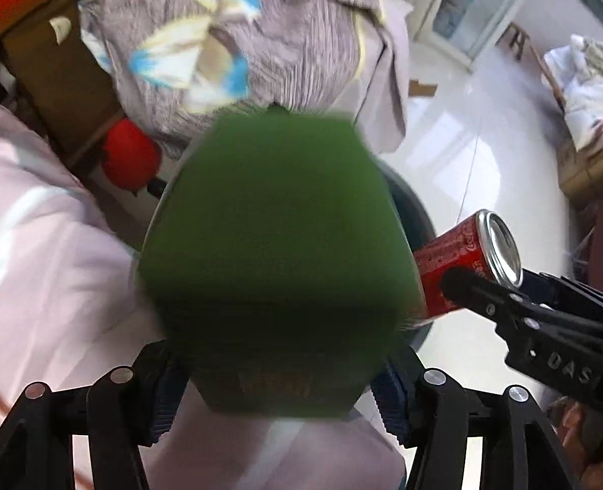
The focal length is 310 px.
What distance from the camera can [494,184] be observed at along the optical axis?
37.92 inches

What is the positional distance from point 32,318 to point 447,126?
1239 millimetres

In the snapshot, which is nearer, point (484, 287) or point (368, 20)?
point (484, 287)

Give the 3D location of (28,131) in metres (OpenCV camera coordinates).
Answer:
(-0.232, -0.098, 0.174)

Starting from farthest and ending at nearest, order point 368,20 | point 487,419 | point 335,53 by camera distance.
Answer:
point 368,20, point 335,53, point 487,419

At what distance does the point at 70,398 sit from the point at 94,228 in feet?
0.38

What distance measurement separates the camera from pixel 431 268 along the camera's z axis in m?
0.17

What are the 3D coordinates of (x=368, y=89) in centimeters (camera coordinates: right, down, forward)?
(10.5, -23.3, 41.9)

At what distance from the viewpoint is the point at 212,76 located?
0.760ft

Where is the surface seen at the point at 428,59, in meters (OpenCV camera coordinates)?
(0.617, -0.859, 1.178)

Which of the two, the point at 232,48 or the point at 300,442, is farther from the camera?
the point at 232,48

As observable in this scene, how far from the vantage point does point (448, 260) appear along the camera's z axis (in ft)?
0.52

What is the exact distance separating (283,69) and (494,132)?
1.25 m

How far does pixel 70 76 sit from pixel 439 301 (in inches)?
24.34

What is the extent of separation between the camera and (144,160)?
0.61 metres

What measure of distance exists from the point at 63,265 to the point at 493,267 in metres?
0.22

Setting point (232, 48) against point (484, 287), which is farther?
point (232, 48)

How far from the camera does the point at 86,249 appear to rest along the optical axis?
0.14 meters

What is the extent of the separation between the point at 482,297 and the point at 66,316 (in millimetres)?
204

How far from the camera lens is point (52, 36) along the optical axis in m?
0.28

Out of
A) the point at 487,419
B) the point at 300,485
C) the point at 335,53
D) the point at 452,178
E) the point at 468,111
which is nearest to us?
the point at 487,419

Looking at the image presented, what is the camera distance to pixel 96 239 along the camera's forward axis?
0.14m

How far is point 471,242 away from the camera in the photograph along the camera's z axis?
147mm
